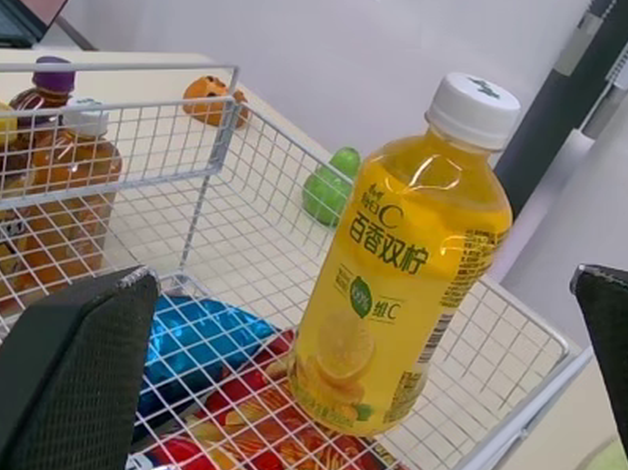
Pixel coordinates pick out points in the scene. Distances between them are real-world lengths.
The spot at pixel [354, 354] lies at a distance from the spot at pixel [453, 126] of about 4 in.
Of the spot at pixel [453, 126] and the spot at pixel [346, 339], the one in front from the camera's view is the spot at pixel [453, 126].
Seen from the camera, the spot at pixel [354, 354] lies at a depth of 10 in.
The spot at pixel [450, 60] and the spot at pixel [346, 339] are 28 in apart.
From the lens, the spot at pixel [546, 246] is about 33 in away.
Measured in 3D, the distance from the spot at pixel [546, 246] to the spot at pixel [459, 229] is 27 in.
